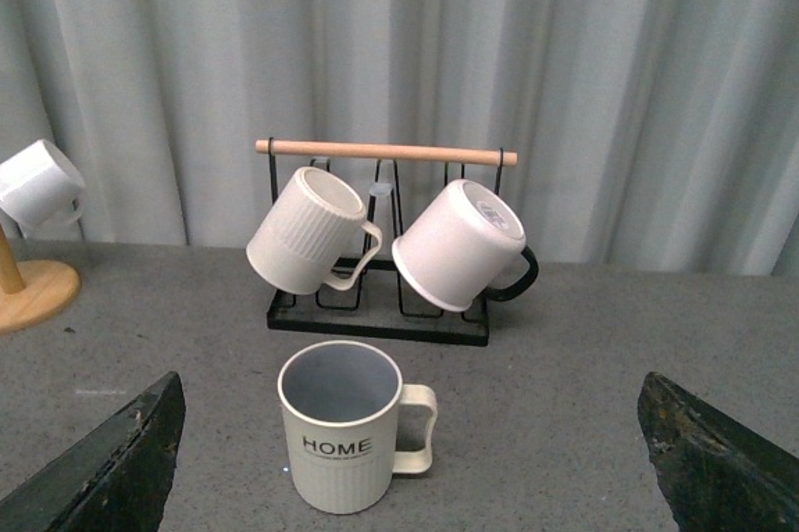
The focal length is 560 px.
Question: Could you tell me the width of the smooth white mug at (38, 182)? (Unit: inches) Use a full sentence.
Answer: The smooth white mug at (38, 182) is roughly 3.1 in across.

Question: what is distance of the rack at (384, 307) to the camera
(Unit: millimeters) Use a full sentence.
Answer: In camera coordinates, the rack at (384, 307) has a depth of 599 mm.

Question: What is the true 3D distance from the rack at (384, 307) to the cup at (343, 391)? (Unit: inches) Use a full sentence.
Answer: The distance from the rack at (384, 307) to the cup at (343, 391) is 7.2 in.

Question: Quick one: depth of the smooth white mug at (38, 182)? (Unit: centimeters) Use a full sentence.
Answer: Relative to the camera, the smooth white mug at (38, 182) sits at a depth of 54.0 cm.

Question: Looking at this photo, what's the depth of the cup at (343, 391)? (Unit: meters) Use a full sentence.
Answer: From where the picture was taken, the cup at (343, 391) is about 0.428 m away.

